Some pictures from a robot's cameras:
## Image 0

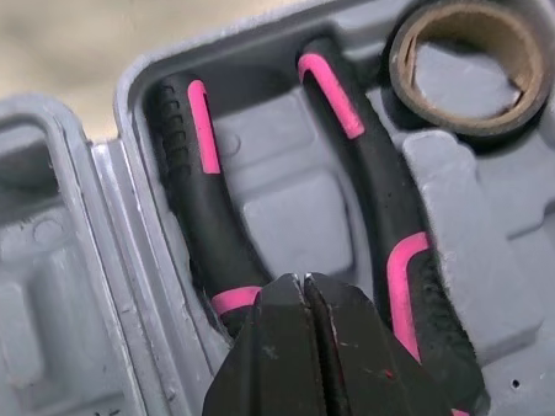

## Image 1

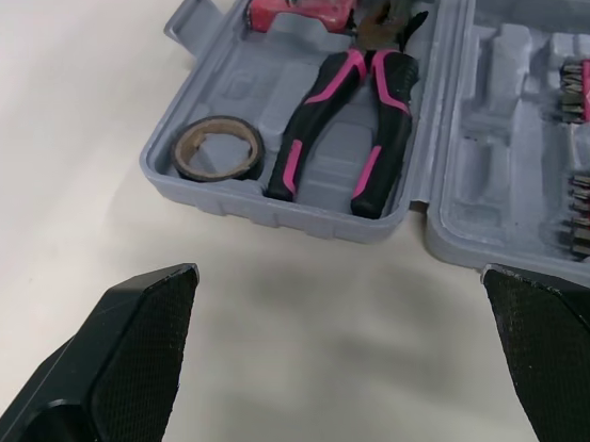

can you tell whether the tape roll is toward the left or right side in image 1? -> Left.
